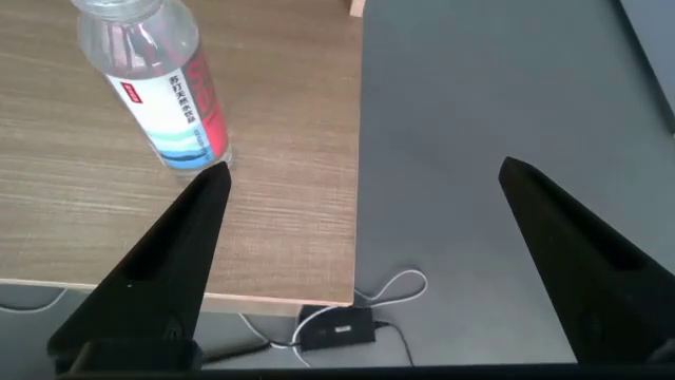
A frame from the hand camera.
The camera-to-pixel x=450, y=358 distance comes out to 93.2 centimetres.
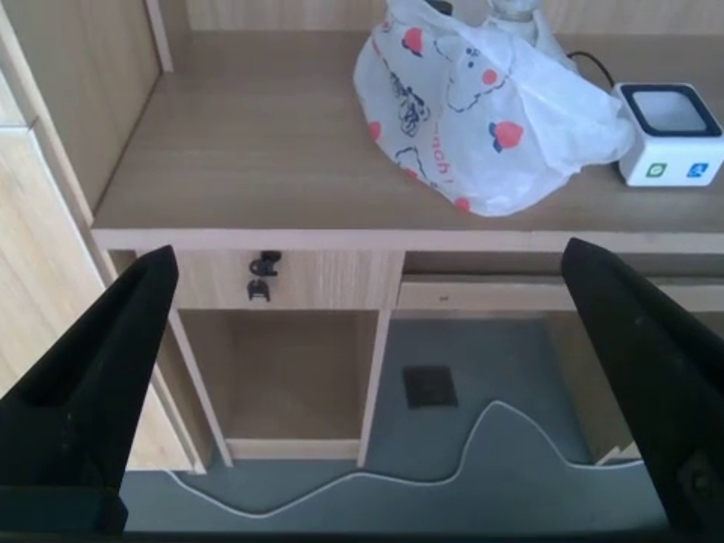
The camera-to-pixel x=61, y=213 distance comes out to 42.3 centimetres.
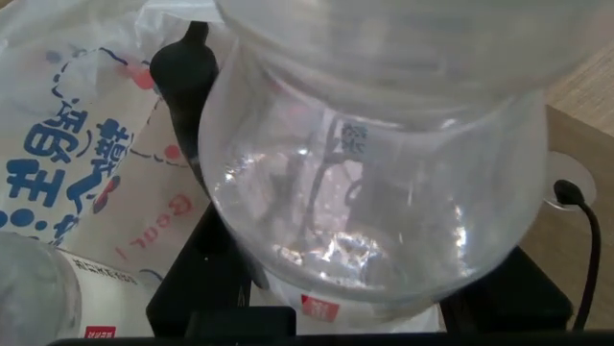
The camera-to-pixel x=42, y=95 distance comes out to 15.9 centimetres.
